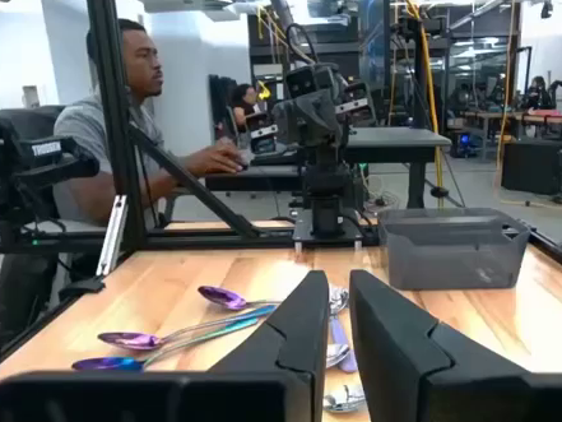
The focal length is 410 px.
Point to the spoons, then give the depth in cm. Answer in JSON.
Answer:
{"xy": [218, 298], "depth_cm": 54.1}

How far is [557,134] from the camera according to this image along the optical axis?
179.42 inches

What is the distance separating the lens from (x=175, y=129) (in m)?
5.316

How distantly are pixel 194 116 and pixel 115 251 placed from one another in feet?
15.844

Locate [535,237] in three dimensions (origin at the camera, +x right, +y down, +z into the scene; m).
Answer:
(0.448, 0.047, 0.700)

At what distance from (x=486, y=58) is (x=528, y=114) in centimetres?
87.1

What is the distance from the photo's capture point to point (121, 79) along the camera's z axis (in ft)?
2.353

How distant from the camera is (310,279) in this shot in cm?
9.8

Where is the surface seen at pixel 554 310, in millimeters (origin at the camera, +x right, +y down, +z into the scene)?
(338, 123, 489)

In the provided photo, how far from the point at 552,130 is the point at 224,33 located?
158.82 inches

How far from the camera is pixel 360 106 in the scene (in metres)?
0.556

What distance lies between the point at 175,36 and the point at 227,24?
653 mm

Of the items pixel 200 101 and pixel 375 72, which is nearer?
pixel 375 72

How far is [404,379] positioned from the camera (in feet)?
0.225

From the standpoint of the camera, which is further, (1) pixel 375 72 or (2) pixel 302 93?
(1) pixel 375 72

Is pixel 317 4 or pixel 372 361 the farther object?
pixel 317 4

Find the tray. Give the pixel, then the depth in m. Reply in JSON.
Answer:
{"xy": [454, 247], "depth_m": 0.542}

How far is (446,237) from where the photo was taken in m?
0.675

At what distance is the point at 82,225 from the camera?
87.6 cm

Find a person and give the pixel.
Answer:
[84,129]
